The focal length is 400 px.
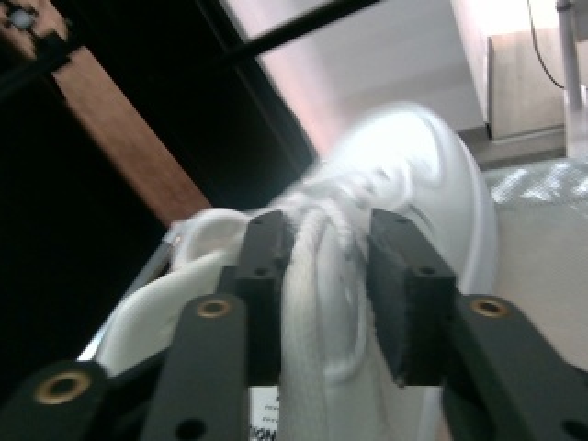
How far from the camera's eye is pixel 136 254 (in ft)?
4.19

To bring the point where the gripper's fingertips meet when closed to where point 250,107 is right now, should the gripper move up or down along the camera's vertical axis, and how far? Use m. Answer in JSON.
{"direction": "up", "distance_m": 0.362}

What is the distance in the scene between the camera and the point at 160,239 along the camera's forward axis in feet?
4.45

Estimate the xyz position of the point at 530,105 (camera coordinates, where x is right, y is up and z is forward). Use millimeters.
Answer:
(930, 453, 1565)

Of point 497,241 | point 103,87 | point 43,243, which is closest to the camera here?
point 497,241

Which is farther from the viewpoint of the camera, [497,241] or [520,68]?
[520,68]

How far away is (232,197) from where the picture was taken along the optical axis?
4.879ft

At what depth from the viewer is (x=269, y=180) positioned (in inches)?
56.51

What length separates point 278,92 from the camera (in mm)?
1613

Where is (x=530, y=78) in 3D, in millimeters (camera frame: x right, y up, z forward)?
(1003, 606, 1686)

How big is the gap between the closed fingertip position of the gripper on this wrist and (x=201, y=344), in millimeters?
56

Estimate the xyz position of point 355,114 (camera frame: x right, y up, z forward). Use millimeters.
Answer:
(252, 433, 1637)

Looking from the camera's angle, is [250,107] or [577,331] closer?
[577,331]

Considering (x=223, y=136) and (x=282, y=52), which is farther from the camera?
(x=282, y=52)

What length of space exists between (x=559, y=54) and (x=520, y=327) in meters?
2.03

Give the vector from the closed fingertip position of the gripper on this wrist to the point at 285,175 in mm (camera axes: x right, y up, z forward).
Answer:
(-38, 166, 1306)

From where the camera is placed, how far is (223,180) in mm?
1442

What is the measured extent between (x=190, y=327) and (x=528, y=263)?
16.4 centimetres

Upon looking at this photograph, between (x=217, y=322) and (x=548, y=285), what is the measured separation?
0.506 ft

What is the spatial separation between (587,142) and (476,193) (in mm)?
1379

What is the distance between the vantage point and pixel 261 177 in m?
1.43

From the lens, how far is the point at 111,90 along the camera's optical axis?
1205 millimetres

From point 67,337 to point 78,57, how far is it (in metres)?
0.79

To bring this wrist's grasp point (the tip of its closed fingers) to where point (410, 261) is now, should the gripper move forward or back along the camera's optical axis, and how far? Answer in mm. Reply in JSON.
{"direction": "back", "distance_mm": 31}

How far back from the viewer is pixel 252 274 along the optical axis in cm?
7.9

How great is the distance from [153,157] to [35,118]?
0.35 m

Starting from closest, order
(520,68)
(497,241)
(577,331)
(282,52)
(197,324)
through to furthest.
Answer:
(197,324), (577,331), (497,241), (282,52), (520,68)
